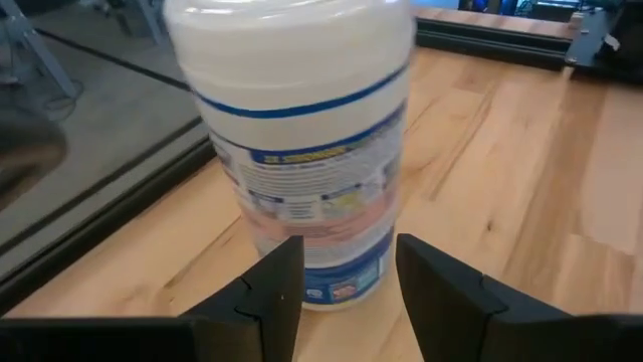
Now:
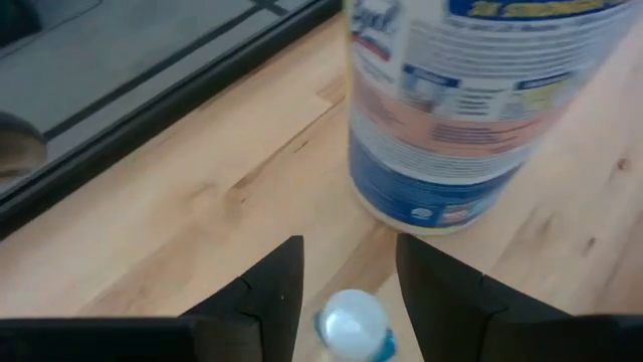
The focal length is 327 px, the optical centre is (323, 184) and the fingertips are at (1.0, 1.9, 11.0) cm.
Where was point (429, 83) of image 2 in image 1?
[265, 201]
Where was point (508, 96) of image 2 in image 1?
[321, 204]
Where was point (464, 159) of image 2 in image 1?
[319, 248]
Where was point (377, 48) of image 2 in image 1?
[232, 179]
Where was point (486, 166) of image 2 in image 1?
[339, 251]
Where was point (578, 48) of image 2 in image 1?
[348, 172]
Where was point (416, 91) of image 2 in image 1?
[262, 206]
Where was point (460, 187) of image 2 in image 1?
[329, 269]
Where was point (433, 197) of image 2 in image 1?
[314, 279]
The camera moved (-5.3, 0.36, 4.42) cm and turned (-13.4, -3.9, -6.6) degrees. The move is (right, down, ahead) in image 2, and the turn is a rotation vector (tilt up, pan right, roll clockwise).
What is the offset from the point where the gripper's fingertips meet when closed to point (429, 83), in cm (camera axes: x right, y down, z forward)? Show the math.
Match in image 1: (265, 201)
Lens distortion: small
Corrected for the turn = (265, 201) rotated by (13.4, 3.9, 6.6) degrees = (290, 119)
Parallax in x = 290 - 429 = -139 px
Pixels from centre = 290 - 323 = -33 px
Depth = (focal length * move right - pixels from centre * move ahead) / parallax = (327 * (-5.3) - (-33) * 4.42) / (-139) = (-1733.1 - (-145.86)) / (-139) = -1587.24 / (-139) = 11.4 cm
Right of the camera = (x - centre x) * depth / focal length = (429 - 323) * 11.4 / 327 = 3.7 cm
Down from the camera = (y - centre y) * depth / focal length = (83 - 184) * 11.4 / 327 = -3.5 cm
From the fingertips = (right, down, depth) - fingertips = (3.7, -3.5, 11.4) - (1.0, 1.9, 11.0) = (2.7, -5.4, 0.4) cm
Between the fingers? no
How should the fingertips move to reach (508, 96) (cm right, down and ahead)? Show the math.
Match in image 1: (321, 204)
Lens distortion: small
Corrected for the turn = (321, 204) rotated by (13.4, 3.9, 6.6) degrees = (346, 128)
Parallax in x = 346 - 508 = -162 px
Pixels from centre = 346 - 323 = 23 px
Depth = (focal length * move right - pixels from centre * move ahead) / parallax = (327 * (-5.3) - 23 * 4.42) / (-162) = (-1733.1 - 101.66) / (-162) = -1834.76 / (-162) = 11.3 cm
Right of the camera = (x - centre x) * depth / focal length = (508 - 323) * 11.3 / 327 = 6.4 cm
Down from the camera = (y - centre y) * depth / focal length = (96 - 184) * 11.3 / 327 = -3.0 cm
From the fingertips = (right, down, depth) - fingertips = (6.4, -3.0, 11.3) - (1.0, 1.9, 11.0) = (5.4, -4.9, 0.3) cm
Between the fingers? no
